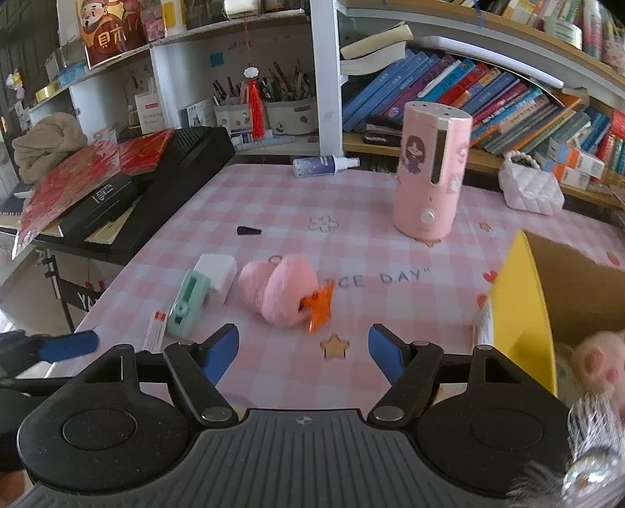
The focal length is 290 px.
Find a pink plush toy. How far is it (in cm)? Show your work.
Position in the image: (272, 288)
Endpoints: (243, 300), (318, 283)
Apparent span = sqrt((318 - 243)^2 + (300 - 283)^2) = 77 px
Actual span ≈ 7.1 cm
Depth = focal length * actual span / apparent span = 290 * 7.1 / 77 = 26.7 cm
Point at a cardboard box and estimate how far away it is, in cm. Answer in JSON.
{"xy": [148, 103], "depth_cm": 62.3}
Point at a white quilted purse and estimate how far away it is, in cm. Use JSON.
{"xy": [530, 189], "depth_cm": 36.6}
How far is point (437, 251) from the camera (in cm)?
33.7
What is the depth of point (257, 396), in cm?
21.9
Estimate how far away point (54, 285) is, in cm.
88.7
